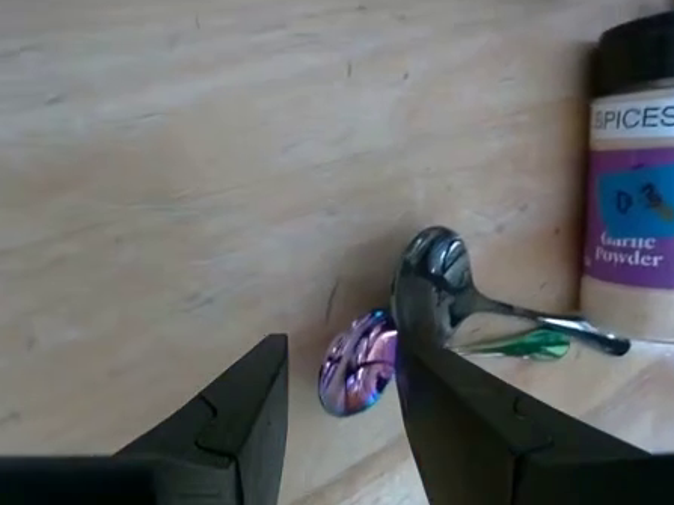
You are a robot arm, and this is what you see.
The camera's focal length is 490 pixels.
In this picture, how far from the camera is the surface at (x=317, y=153) (inches)? Tell me briefly.
5.0 in or so.
In this picture, how far from the camera is the surface at (x=439, y=419) (inches)? Tell me briefly.
3.2 in or so.
In this picture, how far from the camera is the surface at (x=650, y=156) (inches)? Tell me briefly.
6.5 in or so.
In this picture, how far from the camera is the surface at (x=160, y=427) (inches)? Tell me briefly.
2.5 in or so.
In this picture, how far from the camera is the surface at (x=320, y=469) (inches)? Tell me briefly.
5.6 in or so.
In this picture, how far from the camera is the surface at (x=42, y=169) (inches)? Tell me briefly.
3.6 in or so.
